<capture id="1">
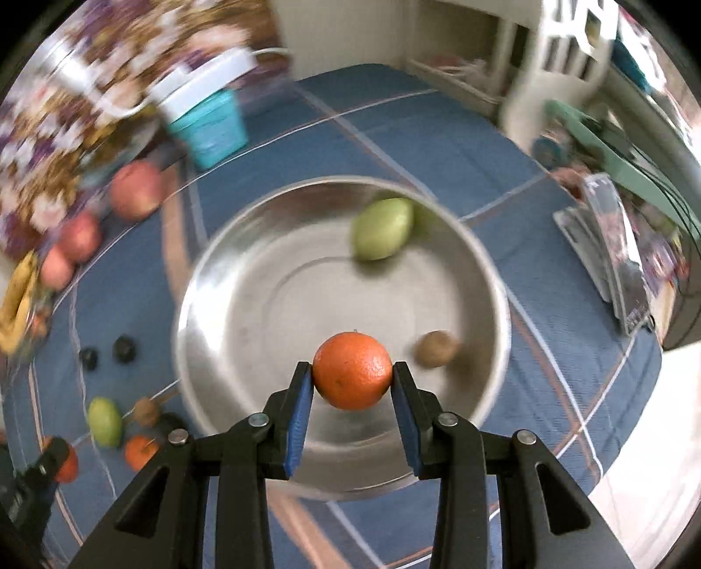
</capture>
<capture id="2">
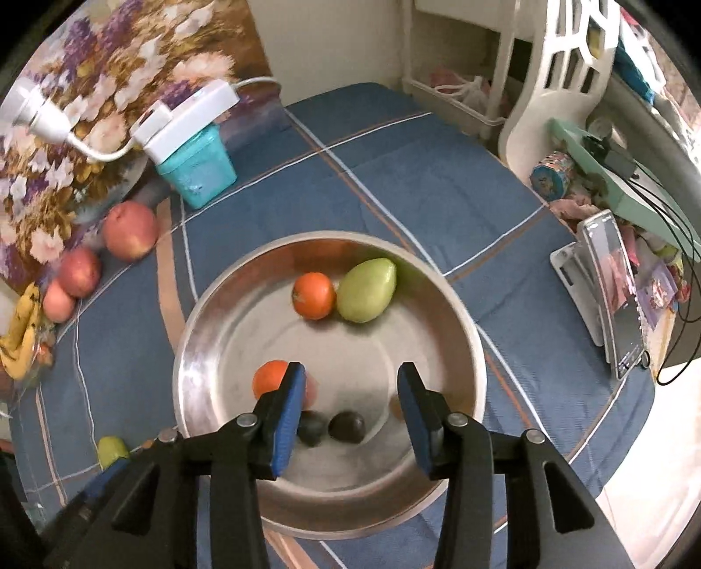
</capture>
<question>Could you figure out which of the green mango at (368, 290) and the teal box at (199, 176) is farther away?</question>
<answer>The teal box</answer>
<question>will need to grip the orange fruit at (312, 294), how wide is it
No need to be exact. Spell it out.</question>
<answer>Thirty-three millimetres</answer>
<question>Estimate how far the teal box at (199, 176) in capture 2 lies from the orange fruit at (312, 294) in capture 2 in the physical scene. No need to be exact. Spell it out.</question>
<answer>Two hundred nine millimetres</answer>
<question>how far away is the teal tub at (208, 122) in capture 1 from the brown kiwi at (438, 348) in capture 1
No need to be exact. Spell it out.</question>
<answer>Three hundred nineteen millimetres</answer>
